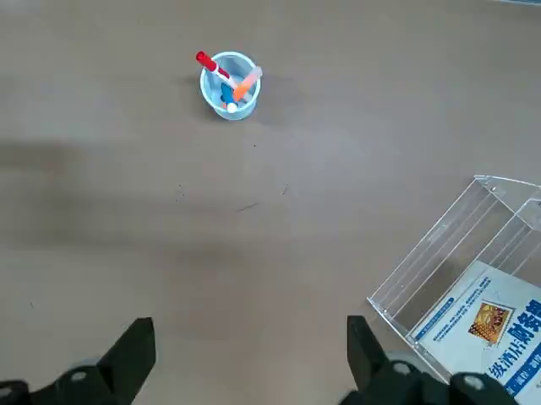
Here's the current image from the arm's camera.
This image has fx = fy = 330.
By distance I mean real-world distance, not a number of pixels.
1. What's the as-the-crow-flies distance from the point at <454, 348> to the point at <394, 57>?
49.7cm
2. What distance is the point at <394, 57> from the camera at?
59.3cm
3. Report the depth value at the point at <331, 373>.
64.7cm
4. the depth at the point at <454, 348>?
48.4cm
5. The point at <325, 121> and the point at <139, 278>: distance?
45.4cm
